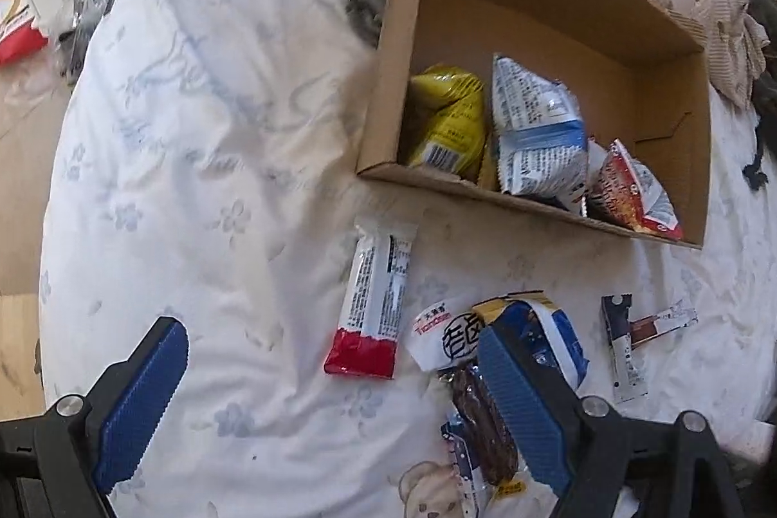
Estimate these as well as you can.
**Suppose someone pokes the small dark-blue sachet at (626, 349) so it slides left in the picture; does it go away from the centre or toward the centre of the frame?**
toward the centre

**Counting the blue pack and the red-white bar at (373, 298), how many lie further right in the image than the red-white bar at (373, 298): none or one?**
one

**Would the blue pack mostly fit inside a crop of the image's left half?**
no

